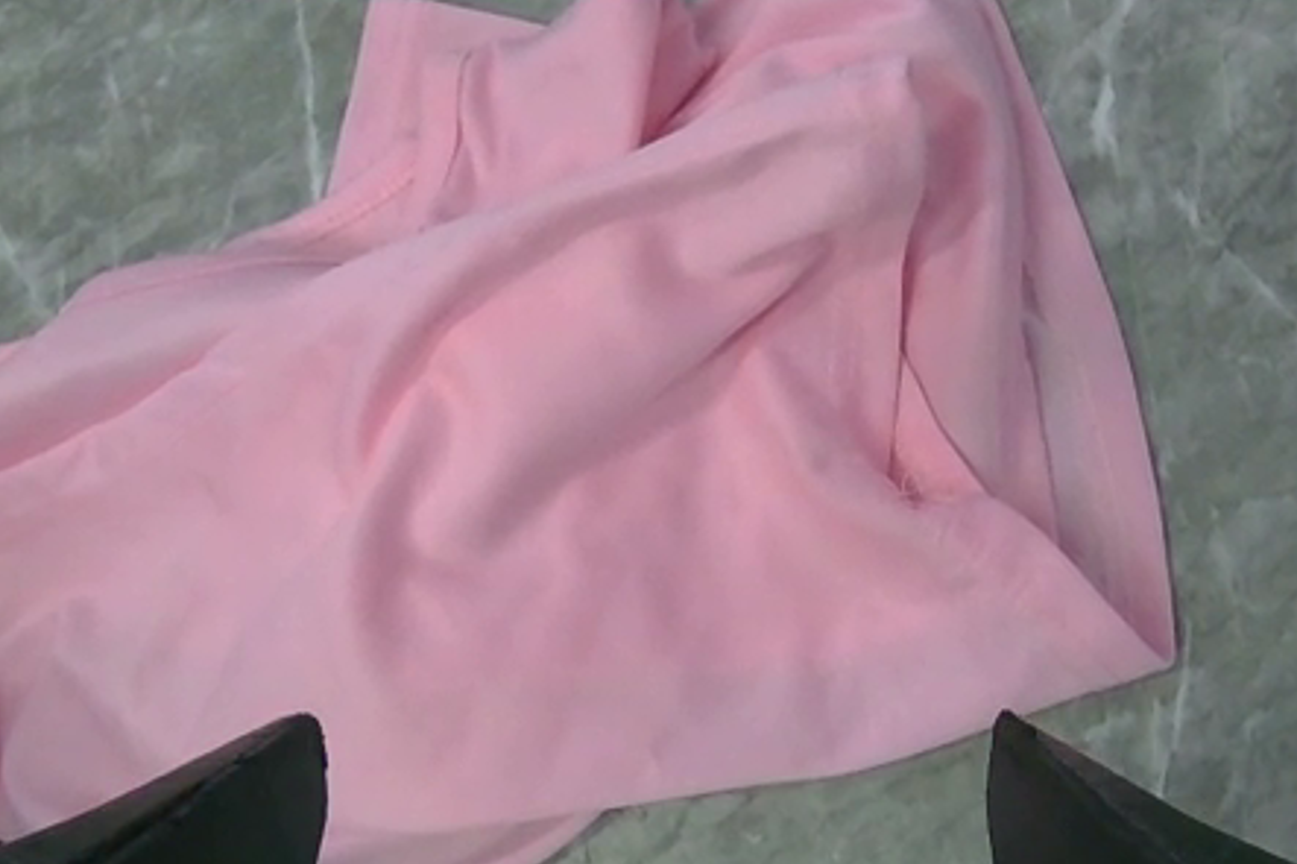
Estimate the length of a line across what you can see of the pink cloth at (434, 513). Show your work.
Actual size ~ 22.1 cm
Edge pixels: (334, 170), (536, 859)
Size in the image = sqrt((536 - 334)**2 + (859 - 170)**2) = 718 px
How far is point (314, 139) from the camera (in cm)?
36.9
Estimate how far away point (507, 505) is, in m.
0.296
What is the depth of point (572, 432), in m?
0.292
